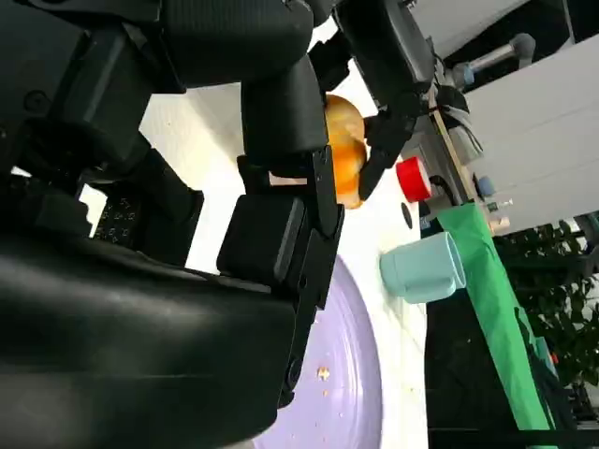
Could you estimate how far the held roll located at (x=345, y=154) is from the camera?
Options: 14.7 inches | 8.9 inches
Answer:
8.9 inches
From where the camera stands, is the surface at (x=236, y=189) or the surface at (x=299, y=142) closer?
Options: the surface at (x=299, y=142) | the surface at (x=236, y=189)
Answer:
the surface at (x=299, y=142)
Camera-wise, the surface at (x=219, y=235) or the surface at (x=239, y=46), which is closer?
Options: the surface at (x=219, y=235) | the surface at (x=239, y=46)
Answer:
the surface at (x=239, y=46)
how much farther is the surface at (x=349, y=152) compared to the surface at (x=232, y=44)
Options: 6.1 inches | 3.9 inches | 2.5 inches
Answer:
6.1 inches
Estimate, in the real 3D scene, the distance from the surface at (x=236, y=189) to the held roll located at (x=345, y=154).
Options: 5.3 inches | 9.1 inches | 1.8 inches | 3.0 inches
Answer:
3.0 inches
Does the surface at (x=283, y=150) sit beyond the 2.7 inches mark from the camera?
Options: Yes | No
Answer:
Yes
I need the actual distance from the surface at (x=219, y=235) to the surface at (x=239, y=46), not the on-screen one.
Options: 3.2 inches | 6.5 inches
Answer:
6.5 inches
